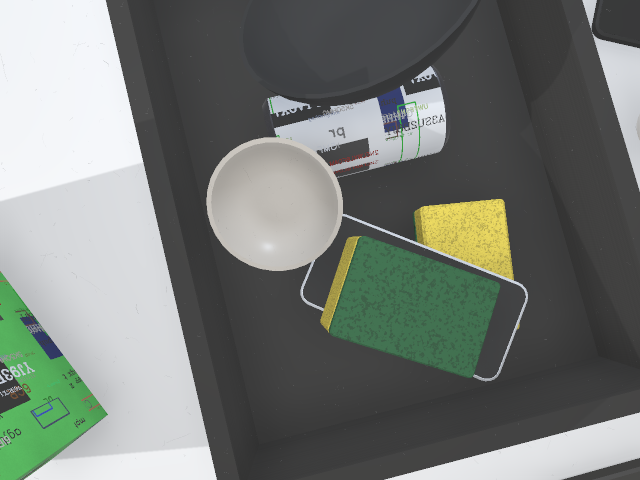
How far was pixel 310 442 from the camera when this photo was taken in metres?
0.312

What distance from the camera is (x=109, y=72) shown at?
0.354 meters

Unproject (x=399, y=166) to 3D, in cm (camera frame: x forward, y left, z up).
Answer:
(34.7, -6.4, 5.9)

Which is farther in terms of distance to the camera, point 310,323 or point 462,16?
point 310,323

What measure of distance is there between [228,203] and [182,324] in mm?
82

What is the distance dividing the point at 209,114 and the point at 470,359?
0.265m

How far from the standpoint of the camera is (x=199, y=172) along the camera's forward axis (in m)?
0.346

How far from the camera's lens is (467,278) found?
0.263 m

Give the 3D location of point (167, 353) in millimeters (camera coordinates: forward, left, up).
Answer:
(341, 120, -89)

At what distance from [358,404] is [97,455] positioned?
20.7 centimetres

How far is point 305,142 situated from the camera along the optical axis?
11.14 inches

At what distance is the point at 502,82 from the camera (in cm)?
35.1

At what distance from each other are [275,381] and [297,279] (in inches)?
3.18

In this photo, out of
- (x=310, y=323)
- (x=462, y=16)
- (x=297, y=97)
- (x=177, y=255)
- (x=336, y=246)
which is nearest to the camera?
(x=462, y=16)

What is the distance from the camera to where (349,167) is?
0.989 feet

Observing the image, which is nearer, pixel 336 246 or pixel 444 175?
pixel 336 246

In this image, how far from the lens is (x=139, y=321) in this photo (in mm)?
342
